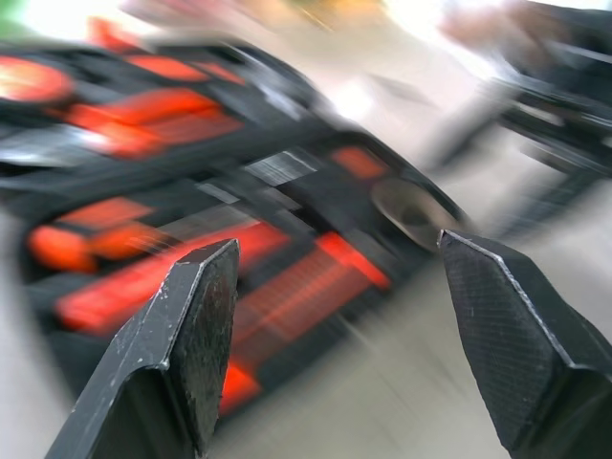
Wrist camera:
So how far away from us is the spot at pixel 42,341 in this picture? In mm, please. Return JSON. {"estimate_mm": 141}
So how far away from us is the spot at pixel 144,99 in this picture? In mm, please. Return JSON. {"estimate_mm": 250}
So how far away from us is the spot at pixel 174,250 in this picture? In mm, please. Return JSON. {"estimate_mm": 177}
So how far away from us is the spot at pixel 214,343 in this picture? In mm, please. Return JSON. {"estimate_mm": 77}
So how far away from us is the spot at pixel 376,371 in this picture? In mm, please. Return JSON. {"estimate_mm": 180}
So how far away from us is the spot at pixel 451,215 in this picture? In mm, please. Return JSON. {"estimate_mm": 254}
